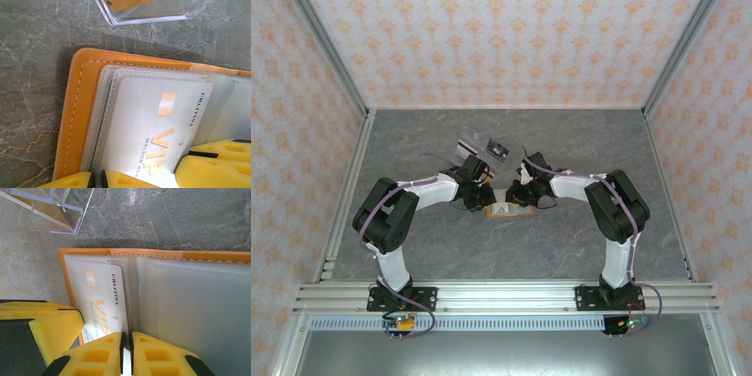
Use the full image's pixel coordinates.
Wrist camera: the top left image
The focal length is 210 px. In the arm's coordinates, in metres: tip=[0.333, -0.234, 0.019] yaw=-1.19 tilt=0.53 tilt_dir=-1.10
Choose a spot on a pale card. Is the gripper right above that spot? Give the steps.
Pale card: at (151, 128)
Spot straight below the gripper: (97, 180)
Gap right in the image ≈ 0.027 m
Gap up in the image ≈ 0.021 m
Image right, in the arm's axes = (cos(yaw), sin(yaw)) = (cos(-1.19), sin(-1.19)) = (0.372, -0.928)
Image up, in the arm's axes = (-sin(yaw), cos(yaw)) = (0.928, 0.372)
Move = gap right * image right + gap up * image up = 0.027 * (0.372, -0.928) + 0.021 * (0.928, 0.372) = (0.030, -0.017) m
Target = tip + move = (0.333, -0.234) + (0.030, -0.017) = (0.363, -0.251) m
Distance to move = sqrt(0.030^2 + (-0.017)^2) = 0.034 m
Lined up (within 0.02 m)? 0.034 >= 0.02, so no
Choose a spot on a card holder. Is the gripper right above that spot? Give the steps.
Card holder: at (66, 133)
Spot straight below the gripper: (97, 180)
Gap right in the image ≈ -0.011 m
Gap up in the image ≈ 0.026 m
Image right, in the arm's axes = (cos(yaw), sin(yaw)) = (cos(-1.19), sin(-1.19)) = (0.372, -0.928)
Image up, in the arm's axes = (-sin(yaw), cos(yaw)) = (0.928, 0.372)
Move = gap right * image right + gap up * image up = -0.011 * (0.372, -0.928) + 0.026 * (0.928, 0.372) = (0.020, 0.020) m
Target = tip + move = (0.333, -0.234) + (0.020, 0.020) = (0.353, -0.214) m
Distance to move = sqrt(0.020^2 + 0.020^2) = 0.028 m
Lined up (within 0.02 m)? 0.028 >= 0.02, so no
